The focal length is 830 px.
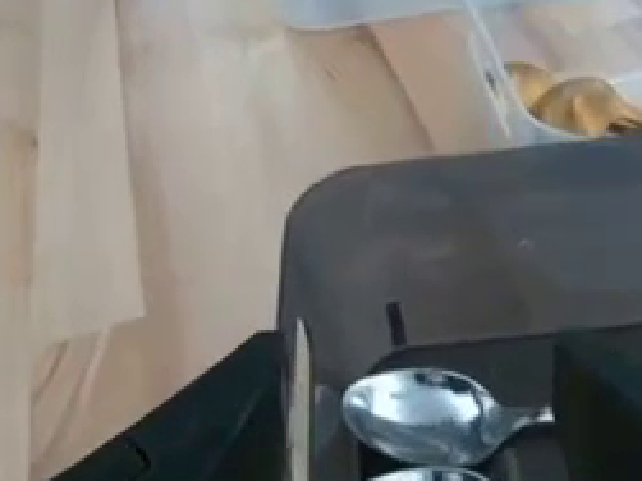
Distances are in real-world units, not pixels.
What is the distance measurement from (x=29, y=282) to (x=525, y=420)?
0.22m

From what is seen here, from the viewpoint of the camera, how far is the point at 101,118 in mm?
437

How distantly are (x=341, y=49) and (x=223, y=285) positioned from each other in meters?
0.17

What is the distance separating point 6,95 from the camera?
0.47 metres

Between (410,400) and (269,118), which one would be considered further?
(269,118)

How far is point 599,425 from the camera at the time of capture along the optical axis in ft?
0.30

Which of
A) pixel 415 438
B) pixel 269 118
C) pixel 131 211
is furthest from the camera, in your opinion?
pixel 269 118

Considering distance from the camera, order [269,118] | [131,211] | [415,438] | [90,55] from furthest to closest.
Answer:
[90,55]
[269,118]
[131,211]
[415,438]

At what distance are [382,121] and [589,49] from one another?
11.4 centimetres

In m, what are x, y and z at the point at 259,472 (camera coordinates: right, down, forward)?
(-0.006, 0.023, 0.085)

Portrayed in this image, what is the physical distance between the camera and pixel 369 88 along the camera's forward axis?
0.42m

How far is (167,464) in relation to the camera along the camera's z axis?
0.227ft

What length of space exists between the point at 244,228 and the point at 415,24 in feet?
0.56

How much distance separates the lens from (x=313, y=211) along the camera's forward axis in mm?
238

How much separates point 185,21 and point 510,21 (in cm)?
19.0

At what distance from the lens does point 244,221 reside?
1.197 ft

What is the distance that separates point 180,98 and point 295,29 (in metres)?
0.08

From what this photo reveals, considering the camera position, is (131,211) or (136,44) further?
(136,44)

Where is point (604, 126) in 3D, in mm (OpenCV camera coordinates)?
(119, -48, 343)

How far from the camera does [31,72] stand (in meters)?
0.48

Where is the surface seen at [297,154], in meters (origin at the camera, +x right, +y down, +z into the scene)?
(-0.010, -0.040, 0.390)

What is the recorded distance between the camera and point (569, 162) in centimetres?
23.9
